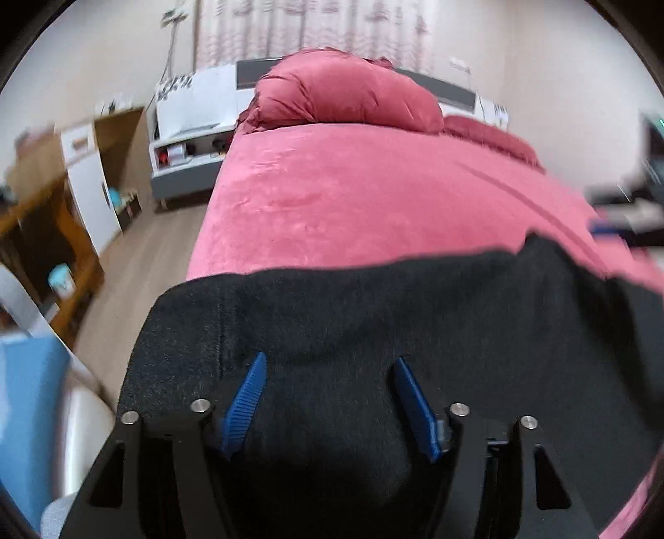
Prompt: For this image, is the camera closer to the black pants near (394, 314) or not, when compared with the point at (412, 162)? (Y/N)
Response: Y

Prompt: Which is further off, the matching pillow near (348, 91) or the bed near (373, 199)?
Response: The matching pillow

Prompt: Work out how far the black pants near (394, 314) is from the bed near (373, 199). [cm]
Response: Roughly 21.7 centimeters

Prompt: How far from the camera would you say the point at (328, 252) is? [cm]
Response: Roughly 22.7 centimeters

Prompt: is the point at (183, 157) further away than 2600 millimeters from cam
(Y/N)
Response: N

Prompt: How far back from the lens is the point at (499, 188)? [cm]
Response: Roughly 41.6 centimeters

